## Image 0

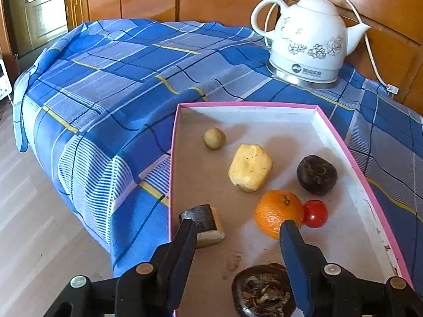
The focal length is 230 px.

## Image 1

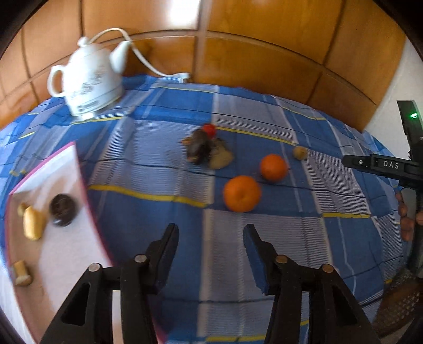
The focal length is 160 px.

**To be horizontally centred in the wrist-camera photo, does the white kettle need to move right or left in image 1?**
right

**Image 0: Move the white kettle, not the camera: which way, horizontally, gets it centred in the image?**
left

